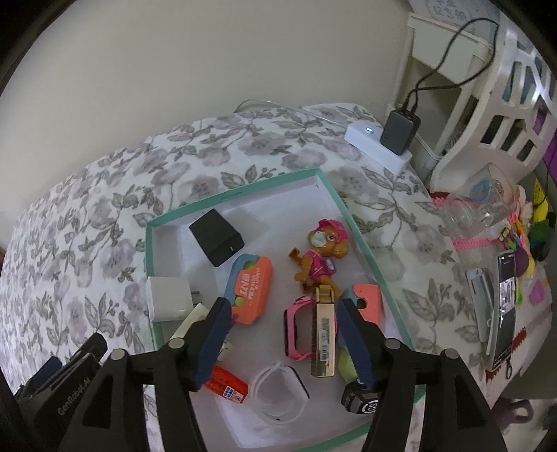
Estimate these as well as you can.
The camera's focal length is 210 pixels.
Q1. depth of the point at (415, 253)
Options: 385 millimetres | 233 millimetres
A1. 233 millimetres

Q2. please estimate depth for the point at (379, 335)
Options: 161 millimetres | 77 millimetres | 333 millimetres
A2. 77 millimetres

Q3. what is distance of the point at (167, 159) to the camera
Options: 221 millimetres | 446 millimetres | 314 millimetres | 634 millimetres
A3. 314 millimetres

